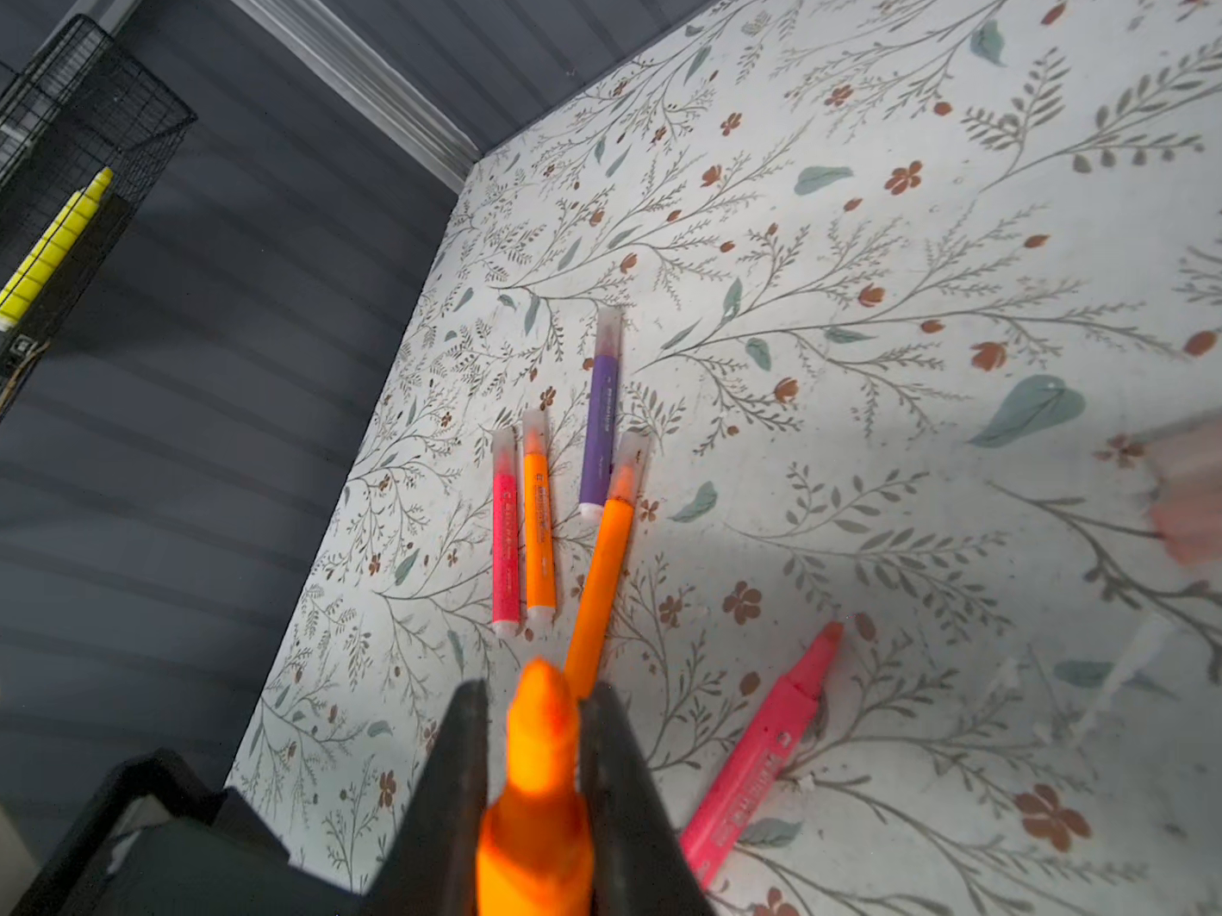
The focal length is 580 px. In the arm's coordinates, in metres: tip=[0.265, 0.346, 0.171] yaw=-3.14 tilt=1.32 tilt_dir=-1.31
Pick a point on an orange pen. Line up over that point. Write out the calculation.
Orange pen: at (536, 444)
Where the gripper would land: (903, 835)
Gap right in the picture: about -0.141 m
Gap up in the picture: about 0.203 m
Picture right, in the arm's axes = (cos(yaw), sin(yaw)) = (cos(-3.14), sin(-3.14)) = (-1.000, -0.002)
Picture up, in the arm's axes = (-sin(yaw), cos(yaw)) = (0.002, -1.000)
Move = gap right * picture right + gap up * picture up = -0.141 * (-1.000, -0.002) + 0.203 * (0.002, -1.000) = (0.141, -0.203) m
Goal = tip + move = (0.265, 0.346) + (0.141, -0.203) = (0.406, 0.143) m
Distance to move = sqrt(0.141^2 + (-0.203)^2) = 0.247 m
Lined up already (within 0.02 m)? 0.247 >= 0.02, so no
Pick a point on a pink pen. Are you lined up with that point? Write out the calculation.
Pink pen: at (508, 562)
Where the gripper would land: (903, 835)
Gap right in the picture: about -0.167 m
Gap up in the picture: about 0.136 m
Picture right, in the arm's axes = (cos(yaw), sin(yaw)) = (cos(-3.14), sin(-3.14)) = (-1.000, -0.002)
Picture up, in the arm's axes = (-sin(yaw), cos(yaw)) = (0.002, -1.000)
Move = gap right * picture right + gap up * picture up = -0.167 * (-1.000, -0.002) + 0.136 * (0.002, -1.000) = (0.167, -0.136) m
Goal = tip + move = (0.265, 0.346) + (0.167, -0.136) = (0.432, 0.210) m
Distance to move = sqrt(0.167^2 + (-0.136)^2) = 0.215 m
Lined up (within 0.02 m)? 0.215 >= 0.02, so no
